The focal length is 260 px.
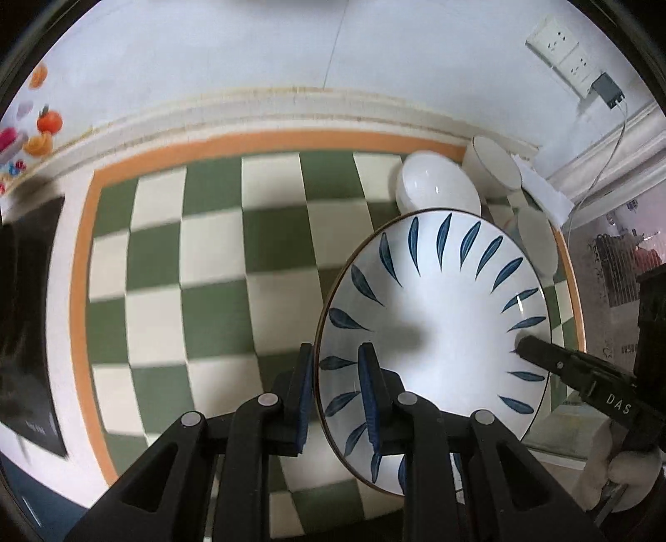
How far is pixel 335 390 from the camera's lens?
114mm

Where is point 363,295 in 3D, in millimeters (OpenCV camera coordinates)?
(15, 7, 130)

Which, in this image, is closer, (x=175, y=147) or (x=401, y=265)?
(x=401, y=265)

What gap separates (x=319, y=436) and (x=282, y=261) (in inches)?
7.47

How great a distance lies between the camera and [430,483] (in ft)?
0.14

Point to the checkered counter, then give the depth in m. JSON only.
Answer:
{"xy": [217, 259], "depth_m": 0.256}

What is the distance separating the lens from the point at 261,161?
0.30 meters

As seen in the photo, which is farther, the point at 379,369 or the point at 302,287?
the point at 302,287

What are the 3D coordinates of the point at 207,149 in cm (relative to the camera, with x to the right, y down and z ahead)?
(-17.4, -18.1, 28.5)

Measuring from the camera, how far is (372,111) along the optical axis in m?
0.34

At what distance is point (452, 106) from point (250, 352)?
0.49 m

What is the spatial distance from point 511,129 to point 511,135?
22mm

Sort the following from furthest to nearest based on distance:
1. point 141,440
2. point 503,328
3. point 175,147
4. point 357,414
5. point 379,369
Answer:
point 175,147, point 141,440, point 503,328, point 357,414, point 379,369

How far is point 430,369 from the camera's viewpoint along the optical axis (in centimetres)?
14.4

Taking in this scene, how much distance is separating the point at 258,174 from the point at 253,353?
21.2 centimetres

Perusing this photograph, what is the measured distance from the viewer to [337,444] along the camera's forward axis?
0.10 meters

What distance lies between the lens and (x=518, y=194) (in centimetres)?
39.9

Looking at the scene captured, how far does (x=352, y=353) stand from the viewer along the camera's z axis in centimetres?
12.6
